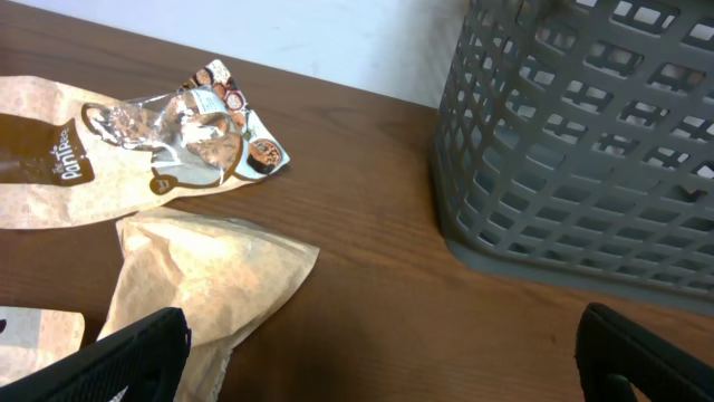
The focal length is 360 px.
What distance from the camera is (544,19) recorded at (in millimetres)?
206

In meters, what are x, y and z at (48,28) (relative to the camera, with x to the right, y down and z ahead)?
(-0.434, -0.242, 0.501)

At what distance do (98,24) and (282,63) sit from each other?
28.2 cm

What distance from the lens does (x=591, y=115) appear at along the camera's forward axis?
0.212 m

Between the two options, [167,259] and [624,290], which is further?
[624,290]

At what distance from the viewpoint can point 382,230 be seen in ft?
1.184

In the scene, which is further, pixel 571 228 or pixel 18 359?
pixel 571 228

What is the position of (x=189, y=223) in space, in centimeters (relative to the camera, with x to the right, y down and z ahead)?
(-12.7, 1.7, 27.0)

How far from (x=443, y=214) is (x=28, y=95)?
396 millimetres

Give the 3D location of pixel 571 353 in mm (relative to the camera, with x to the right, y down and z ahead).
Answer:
(181, 129, 305)

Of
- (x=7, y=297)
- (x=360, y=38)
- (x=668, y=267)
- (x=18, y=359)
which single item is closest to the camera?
(x=18, y=359)

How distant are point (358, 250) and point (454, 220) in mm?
92

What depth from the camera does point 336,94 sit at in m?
0.549

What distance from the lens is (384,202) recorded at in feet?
1.292

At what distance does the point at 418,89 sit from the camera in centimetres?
57.6

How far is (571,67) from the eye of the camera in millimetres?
200

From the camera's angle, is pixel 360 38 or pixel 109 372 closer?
pixel 109 372

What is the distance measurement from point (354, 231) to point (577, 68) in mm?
223

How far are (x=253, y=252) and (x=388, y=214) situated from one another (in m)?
0.158

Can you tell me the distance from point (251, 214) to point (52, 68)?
335 mm

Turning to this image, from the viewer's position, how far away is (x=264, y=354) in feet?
0.810

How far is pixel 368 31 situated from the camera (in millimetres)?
525

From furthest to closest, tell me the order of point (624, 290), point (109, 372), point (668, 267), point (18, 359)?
point (624, 290) > point (668, 267) > point (18, 359) > point (109, 372)
